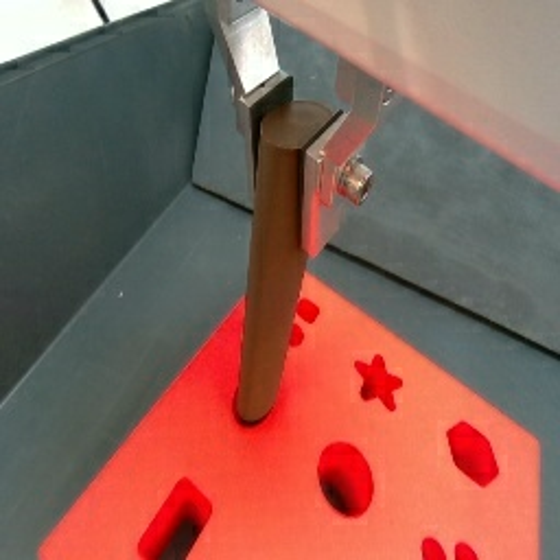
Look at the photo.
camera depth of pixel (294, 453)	0.213 m
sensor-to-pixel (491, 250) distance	0.372 m
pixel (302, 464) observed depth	0.210 m
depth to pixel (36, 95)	0.249 m
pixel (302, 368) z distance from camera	0.249 m
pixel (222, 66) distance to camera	0.427 m
